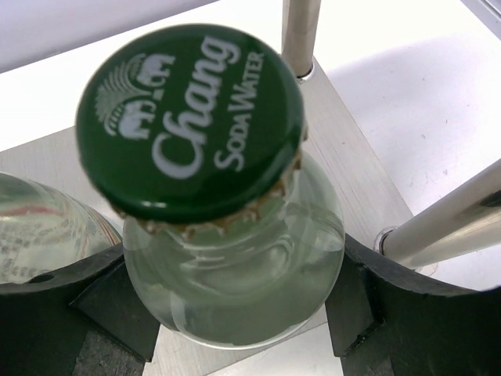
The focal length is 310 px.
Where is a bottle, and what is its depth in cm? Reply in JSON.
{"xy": [192, 131], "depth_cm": 6.3}
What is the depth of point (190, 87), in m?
0.07
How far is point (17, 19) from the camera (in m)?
0.32
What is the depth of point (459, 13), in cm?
35.2
